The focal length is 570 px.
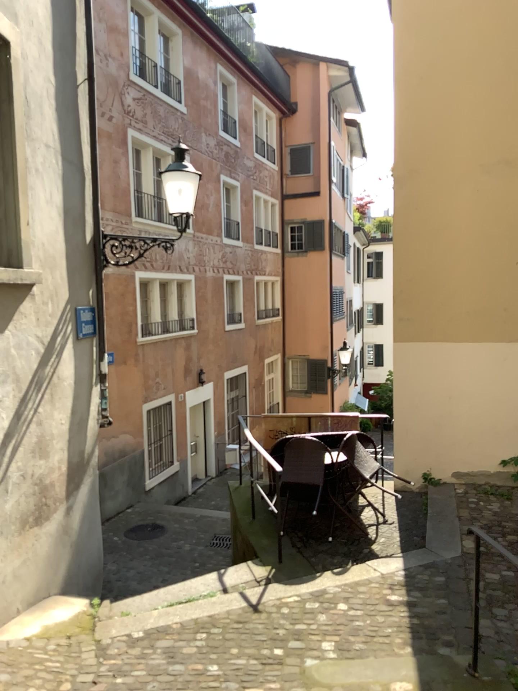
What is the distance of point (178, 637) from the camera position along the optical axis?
3.74 metres

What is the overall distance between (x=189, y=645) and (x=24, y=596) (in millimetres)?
1592

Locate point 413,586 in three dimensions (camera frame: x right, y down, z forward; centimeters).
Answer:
(120, 190, 445)

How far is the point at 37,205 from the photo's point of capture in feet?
14.8

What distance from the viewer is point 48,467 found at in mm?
4926

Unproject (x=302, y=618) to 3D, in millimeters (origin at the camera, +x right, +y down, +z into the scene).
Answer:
(301, 1965, 4059)

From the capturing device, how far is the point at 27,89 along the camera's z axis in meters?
4.28

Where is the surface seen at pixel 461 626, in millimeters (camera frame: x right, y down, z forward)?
(1323, 1857, 3727)

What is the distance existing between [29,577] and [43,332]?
1.95 meters

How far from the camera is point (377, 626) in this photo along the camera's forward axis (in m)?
3.80

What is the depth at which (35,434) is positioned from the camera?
14.9ft

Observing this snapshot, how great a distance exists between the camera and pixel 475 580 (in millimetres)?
3172

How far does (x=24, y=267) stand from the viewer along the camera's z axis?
14.1 feet

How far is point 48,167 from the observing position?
476 cm
